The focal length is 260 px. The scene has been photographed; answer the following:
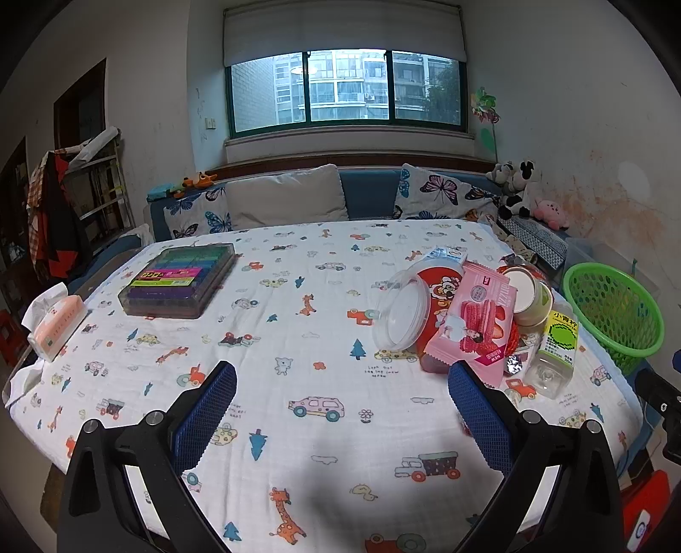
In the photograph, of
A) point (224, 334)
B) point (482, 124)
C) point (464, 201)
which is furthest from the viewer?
point (482, 124)

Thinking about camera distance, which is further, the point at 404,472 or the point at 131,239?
the point at 131,239

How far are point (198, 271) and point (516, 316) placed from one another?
0.47 metres

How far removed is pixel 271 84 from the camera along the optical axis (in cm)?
164.4

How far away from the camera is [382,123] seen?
180.6cm

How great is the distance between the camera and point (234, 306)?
38.9cm

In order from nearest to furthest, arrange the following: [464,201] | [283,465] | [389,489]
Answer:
[389,489] < [283,465] < [464,201]

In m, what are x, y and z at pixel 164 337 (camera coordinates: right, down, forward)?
(-0.261, 0.072, 0.323)

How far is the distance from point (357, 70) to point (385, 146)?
74.9cm

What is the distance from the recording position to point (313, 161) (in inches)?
58.82

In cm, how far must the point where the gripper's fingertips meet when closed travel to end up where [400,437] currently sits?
13.4

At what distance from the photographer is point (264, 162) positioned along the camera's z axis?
1493 mm

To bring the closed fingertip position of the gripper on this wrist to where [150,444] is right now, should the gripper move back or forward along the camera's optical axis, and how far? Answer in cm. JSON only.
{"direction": "back", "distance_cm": 8.1}

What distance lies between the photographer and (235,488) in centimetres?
16.0

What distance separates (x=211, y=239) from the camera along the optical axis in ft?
2.13

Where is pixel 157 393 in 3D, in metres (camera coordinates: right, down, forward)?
(-0.215, 0.123, 0.237)

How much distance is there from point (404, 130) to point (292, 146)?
0.88m

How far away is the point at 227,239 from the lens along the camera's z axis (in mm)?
637

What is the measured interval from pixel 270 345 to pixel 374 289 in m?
0.18

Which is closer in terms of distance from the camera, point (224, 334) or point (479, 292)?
point (479, 292)

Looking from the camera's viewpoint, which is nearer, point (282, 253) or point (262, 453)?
point (262, 453)

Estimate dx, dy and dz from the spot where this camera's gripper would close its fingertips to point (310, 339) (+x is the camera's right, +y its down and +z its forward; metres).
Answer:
(-0.036, 0.027, 0.191)

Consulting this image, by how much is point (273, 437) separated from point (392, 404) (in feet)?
0.39

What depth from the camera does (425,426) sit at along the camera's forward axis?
0.691 feet

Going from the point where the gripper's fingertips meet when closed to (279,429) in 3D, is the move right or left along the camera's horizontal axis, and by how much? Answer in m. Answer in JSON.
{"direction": "left", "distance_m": 0.056}

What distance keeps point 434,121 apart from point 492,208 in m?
1.14

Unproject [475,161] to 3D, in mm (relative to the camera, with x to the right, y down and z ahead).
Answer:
(930, -874, 1466)
